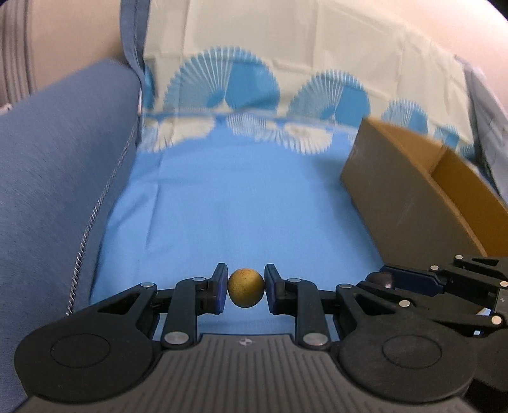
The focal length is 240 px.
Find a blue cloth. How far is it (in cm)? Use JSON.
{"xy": [247, 203], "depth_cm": 34.9}
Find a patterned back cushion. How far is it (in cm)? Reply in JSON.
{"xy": [285, 80], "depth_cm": 50.9}
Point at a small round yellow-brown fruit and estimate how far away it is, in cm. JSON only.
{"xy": [246, 288], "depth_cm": 13.0}
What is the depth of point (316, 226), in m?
0.337
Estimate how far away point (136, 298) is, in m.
0.083
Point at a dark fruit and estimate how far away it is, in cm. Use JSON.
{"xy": [379, 278], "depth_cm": 15.0}
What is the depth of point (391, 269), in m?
0.158
